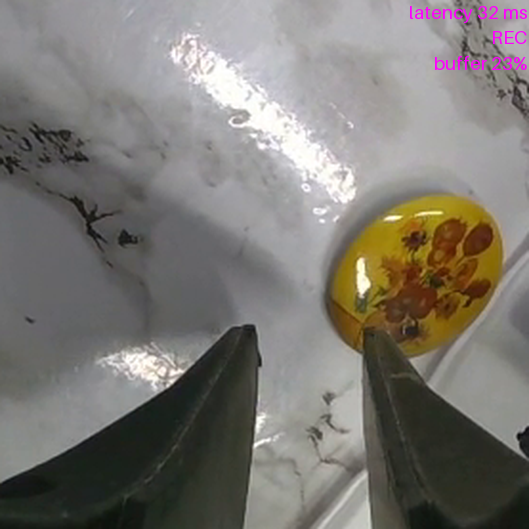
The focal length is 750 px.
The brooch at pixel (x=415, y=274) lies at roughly 0.17 meters from the camera.
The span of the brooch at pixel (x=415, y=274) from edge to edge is 0.04 meters.
